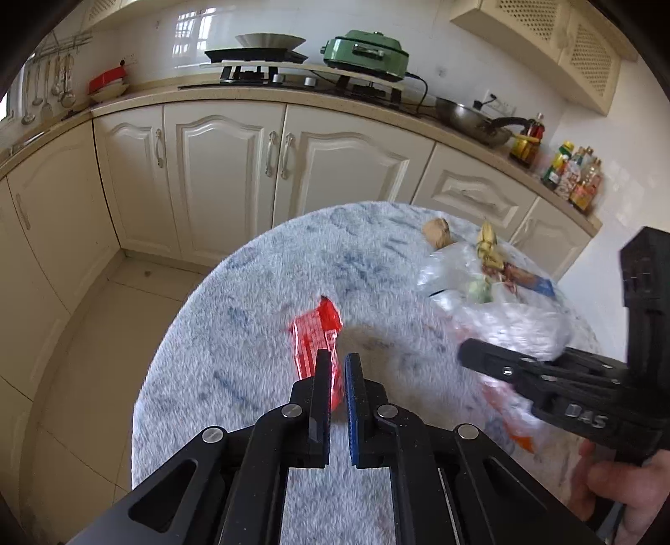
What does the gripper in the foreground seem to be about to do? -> Pick up a red wrapper
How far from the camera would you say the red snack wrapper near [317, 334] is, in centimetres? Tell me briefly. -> Depth: 15 centimeters.
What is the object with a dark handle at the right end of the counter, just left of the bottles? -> A frying pan
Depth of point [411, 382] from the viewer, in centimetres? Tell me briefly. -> 15 centimeters, roughly.
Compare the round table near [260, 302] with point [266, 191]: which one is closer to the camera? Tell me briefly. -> The round table near [260, 302], it seems.
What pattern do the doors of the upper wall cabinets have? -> A lattice pattern
